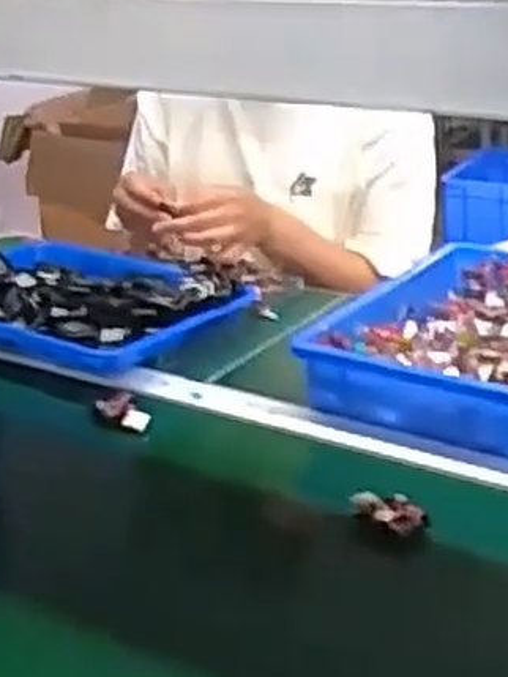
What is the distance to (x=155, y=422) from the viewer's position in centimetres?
96.9

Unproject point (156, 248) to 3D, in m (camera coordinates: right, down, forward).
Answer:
(-0.108, -0.101, 1.274)

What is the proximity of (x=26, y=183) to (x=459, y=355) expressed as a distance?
1.634 metres

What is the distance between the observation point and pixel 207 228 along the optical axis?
3.944 ft

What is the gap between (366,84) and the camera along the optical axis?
0.416m

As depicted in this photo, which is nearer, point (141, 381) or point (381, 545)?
point (381, 545)

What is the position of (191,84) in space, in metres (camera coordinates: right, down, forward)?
(-0.025, -0.103, 0.458)

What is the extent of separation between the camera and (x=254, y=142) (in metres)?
1.337

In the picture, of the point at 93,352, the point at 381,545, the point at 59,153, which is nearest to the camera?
the point at 381,545

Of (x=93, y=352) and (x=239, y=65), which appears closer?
(x=239, y=65)

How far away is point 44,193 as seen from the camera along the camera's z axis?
245.5cm

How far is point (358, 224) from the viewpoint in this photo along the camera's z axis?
4.290 ft

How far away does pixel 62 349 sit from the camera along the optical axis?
103.4 cm

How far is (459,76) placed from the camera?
15.47 inches

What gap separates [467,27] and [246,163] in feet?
3.168

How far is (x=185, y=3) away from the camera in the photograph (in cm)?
43.5

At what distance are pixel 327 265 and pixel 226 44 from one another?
2.627ft

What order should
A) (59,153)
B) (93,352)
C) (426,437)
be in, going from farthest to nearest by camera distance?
1. (59,153)
2. (93,352)
3. (426,437)

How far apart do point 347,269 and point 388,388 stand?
1.118 ft

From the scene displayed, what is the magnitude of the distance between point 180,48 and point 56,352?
622 millimetres

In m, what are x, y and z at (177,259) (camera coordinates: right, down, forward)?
(-0.086, -0.089, 1.279)

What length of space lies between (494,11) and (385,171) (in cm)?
91.2
